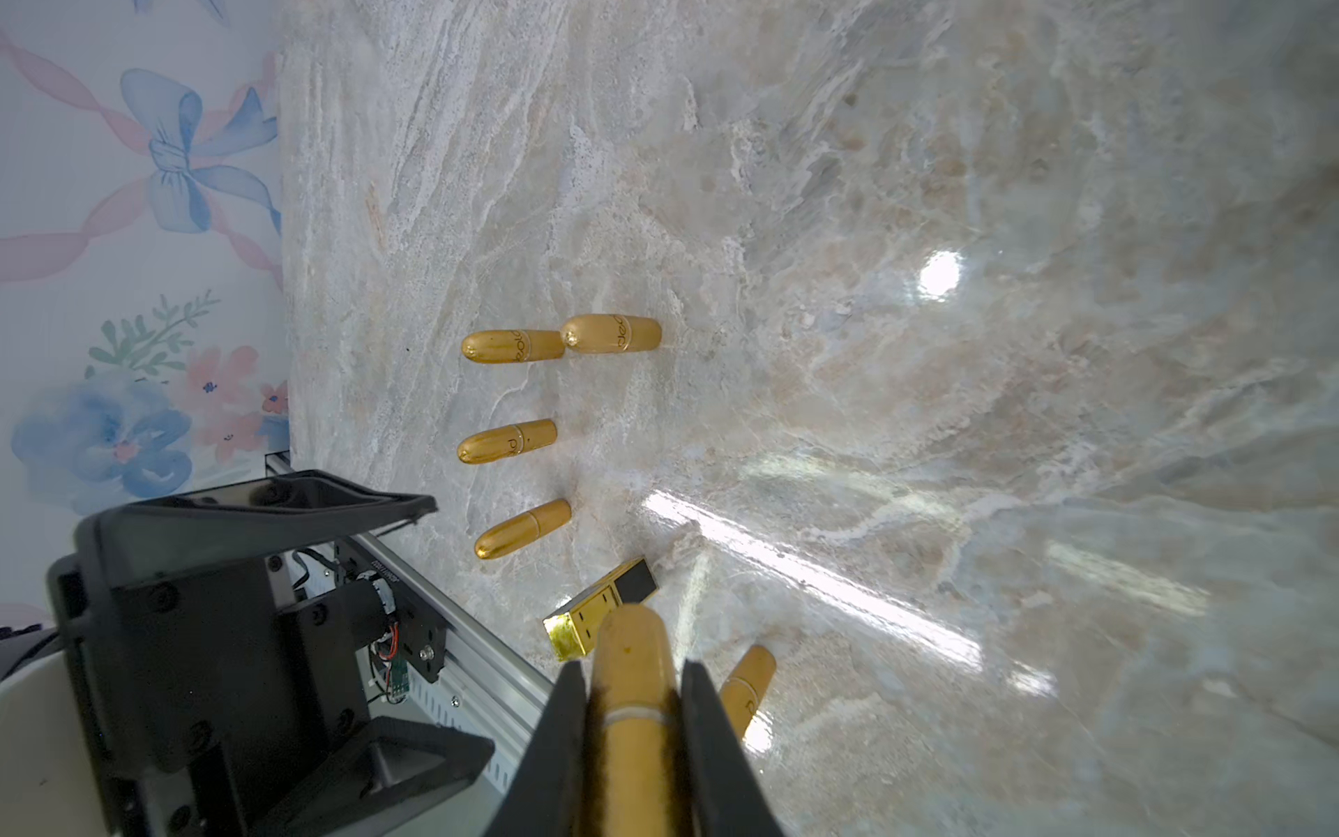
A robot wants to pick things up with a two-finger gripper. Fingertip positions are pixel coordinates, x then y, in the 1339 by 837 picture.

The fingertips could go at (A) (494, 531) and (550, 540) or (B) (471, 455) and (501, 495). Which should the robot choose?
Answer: A

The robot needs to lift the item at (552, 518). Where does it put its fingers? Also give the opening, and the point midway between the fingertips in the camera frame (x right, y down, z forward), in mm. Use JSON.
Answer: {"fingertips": [[505, 509], [536, 553]], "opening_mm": 36, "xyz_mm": [-78, 68, 305]}

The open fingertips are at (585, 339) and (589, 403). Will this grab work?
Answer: No

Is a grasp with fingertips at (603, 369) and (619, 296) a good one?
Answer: Yes

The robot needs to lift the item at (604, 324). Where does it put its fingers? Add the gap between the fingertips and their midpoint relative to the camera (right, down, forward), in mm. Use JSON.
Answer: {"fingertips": [[603, 384], [625, 282]], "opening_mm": 51, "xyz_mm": [-14, -41, 244]}

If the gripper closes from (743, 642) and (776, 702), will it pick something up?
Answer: Yes

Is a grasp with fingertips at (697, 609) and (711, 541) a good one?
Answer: No

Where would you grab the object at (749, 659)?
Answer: [[734, 646], [776, 701]]

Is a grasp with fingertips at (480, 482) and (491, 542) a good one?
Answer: No

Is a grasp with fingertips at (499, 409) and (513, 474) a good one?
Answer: Yes

